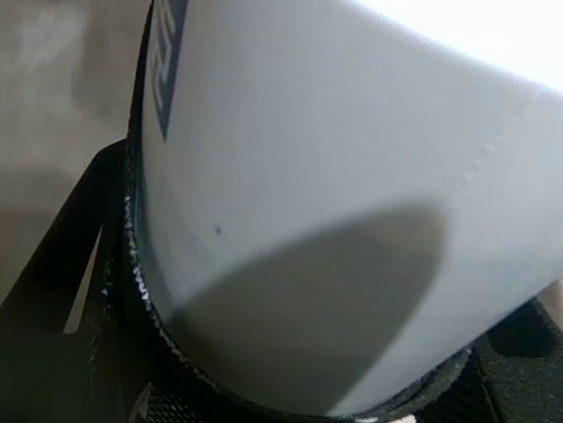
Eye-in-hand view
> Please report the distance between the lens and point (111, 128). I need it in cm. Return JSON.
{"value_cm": 32.5}
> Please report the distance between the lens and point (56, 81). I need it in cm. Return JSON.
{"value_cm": 32.5}
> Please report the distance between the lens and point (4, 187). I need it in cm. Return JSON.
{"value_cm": 28.6}
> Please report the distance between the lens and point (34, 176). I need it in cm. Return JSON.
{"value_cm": 29.4}
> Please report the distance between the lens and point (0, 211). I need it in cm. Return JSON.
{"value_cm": 27.9}
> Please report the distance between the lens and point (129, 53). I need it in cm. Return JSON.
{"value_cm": 35.5}
